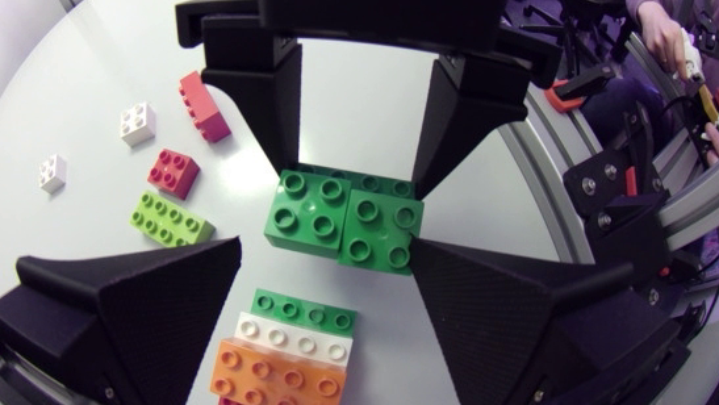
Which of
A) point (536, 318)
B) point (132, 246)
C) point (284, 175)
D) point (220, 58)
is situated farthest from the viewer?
point (132, 246)

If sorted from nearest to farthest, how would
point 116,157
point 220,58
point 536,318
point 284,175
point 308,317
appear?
point 536,318 → point 220,58 → point 284,175 → point 308,317 → point 116,157

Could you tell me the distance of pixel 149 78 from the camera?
253mm

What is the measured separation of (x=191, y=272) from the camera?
7.3 centimetres

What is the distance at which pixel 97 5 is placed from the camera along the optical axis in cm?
33.6

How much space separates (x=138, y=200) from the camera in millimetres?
204

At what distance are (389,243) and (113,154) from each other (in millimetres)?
276

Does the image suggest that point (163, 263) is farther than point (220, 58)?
No

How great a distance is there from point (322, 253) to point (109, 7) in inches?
25.07

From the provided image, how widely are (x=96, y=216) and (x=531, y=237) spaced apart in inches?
14.80

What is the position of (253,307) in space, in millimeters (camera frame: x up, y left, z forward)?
(-66, 63, 167)

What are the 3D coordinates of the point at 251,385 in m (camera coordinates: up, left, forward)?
(-0.090, 0.048, 0.118)

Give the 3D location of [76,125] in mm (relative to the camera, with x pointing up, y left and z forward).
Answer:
(81, 336, 228)

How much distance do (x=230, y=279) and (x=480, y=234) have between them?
6.91 inches

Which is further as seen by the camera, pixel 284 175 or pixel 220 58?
pixel 284 175

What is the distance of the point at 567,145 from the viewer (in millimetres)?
198

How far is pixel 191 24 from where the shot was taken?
9.1 cm

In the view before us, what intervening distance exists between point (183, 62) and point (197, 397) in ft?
1.069

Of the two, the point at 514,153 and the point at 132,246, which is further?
the point at 514,153

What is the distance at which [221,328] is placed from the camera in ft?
0.578

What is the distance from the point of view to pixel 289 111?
0.125 m

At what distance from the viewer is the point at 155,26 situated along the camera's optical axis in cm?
29.0

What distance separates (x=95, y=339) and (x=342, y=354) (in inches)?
4.93
